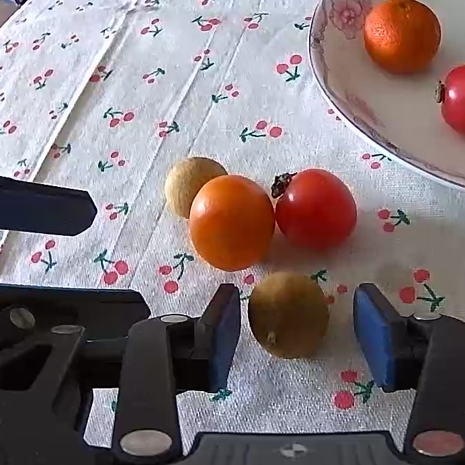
Operator: Would the red tomato at pixel (316, 208) mostly fit inside a crop of the image's right half?
Robot: yes
Operator: If the camera had to dodge the red tomato at pixel (316, 208), which way should it dodge, right or left?
Robot: left
